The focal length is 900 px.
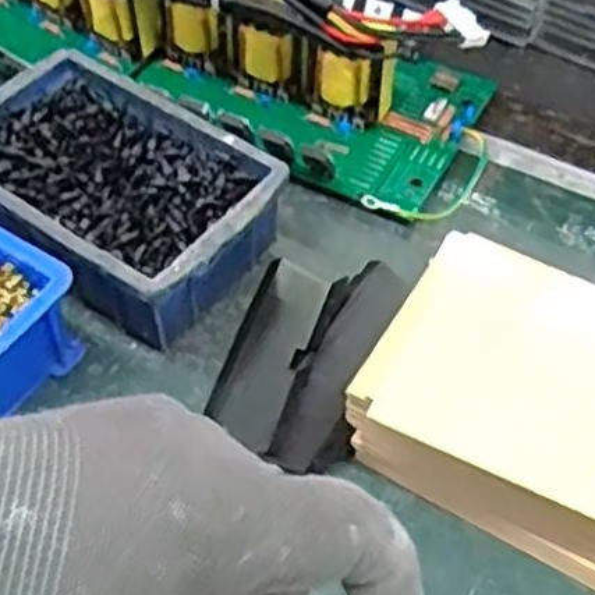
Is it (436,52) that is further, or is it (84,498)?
(436,52)

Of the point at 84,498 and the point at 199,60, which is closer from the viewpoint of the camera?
the point at 84,498

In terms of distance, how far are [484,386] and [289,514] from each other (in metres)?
0.15

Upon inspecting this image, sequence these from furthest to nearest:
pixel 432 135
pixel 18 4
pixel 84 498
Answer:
pixel 18 4 → pixel 432 135 → pixel 84 498

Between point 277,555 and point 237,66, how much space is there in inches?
13.80

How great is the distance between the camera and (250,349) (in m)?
0.41

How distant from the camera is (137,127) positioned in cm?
44.2

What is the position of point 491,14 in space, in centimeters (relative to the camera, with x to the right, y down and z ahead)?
(11.5, -16.8, 54.6)

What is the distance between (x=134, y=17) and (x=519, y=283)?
0.27 m

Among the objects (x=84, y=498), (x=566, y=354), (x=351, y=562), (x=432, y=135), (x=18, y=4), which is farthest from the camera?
(x=18, y=4)

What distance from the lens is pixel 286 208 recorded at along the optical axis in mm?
463

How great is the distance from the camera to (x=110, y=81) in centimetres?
45.3

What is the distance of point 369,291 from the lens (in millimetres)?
423

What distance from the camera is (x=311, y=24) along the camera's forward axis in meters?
0.46

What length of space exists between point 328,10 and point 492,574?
28.2cm

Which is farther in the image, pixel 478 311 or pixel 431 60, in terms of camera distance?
pixel 431 60

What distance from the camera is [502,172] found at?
19.06 inches

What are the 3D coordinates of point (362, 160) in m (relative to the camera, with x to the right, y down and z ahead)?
(0.035, -0.072, 0.481)

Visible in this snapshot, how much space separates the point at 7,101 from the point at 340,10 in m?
0.17

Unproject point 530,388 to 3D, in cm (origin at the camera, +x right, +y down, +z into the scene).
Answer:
(9.2, 3.6, 35.3)

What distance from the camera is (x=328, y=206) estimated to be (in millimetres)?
466

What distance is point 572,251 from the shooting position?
45.0 cm

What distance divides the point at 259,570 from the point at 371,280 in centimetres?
23.0
